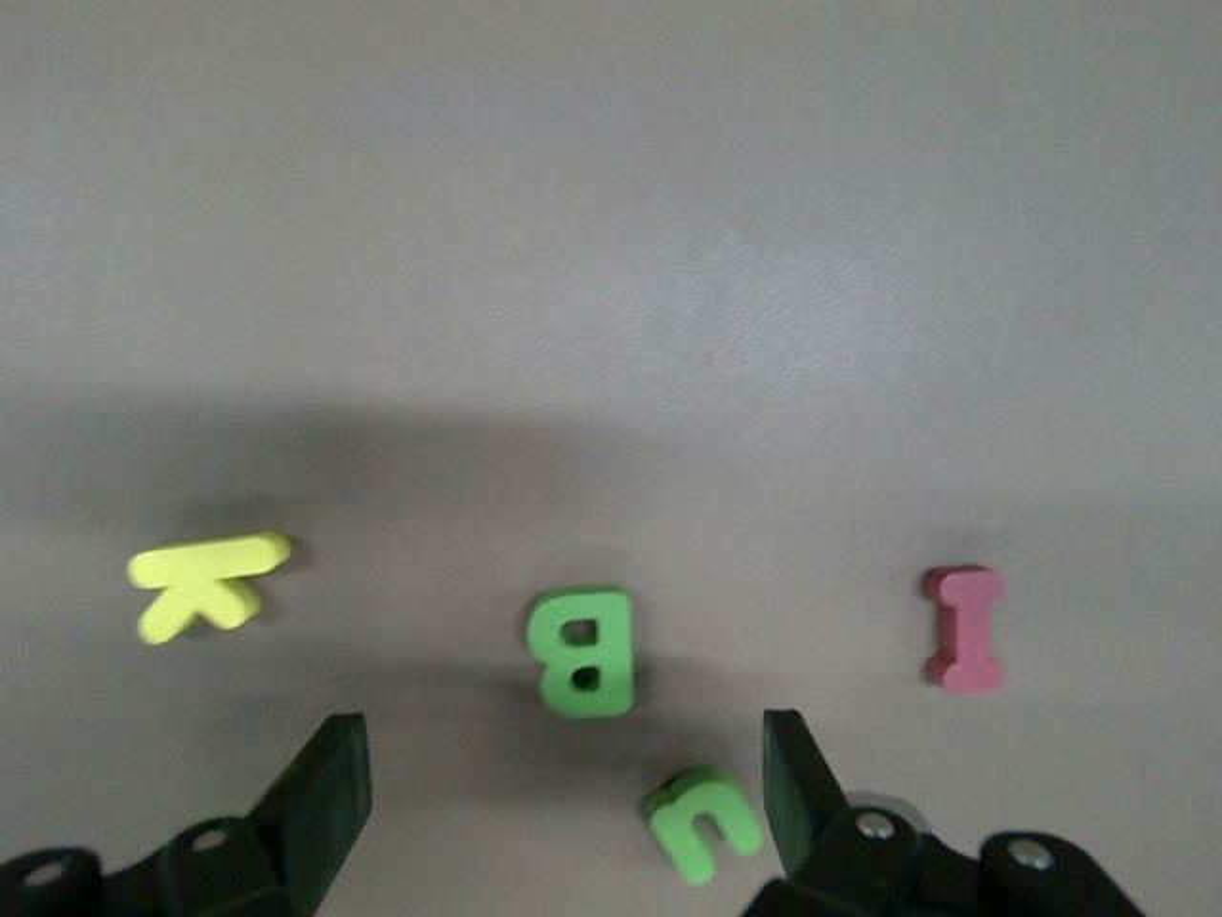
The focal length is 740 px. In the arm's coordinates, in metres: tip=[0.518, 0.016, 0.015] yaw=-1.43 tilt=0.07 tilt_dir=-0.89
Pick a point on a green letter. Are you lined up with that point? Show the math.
Green letter: pixel (579, 631)
Spot straight below the gripper: (566, 700)
Error right in the picture: about 0.003 m
Error up in the picture: about 0.016 m
Picture right, in the arm's axes = (cos(yaw), sin(yaw)) = (cos(-1.43), sin(-1.43)) = (0.140, -0.990)
Picture up, in the arm's axes = (-sin(yaw), cos(yaw)) = (0.990, 0.140)
Move = error right * picture right + error up * picture up = 0.003 * (0.140, -0.990) + 0.016 * (0.990, 0.140) = (0.016, -0.001) m
New position = tip + move = (0.518, 0.016) + (0.016, -0.001) = (0.534, 0.015) m
Length of the move = sqrt(0.016^2 + (-0.001)^2) = 0.016 m
Lined up (within 0.02 m)? 0.016 < 0.02, so yes
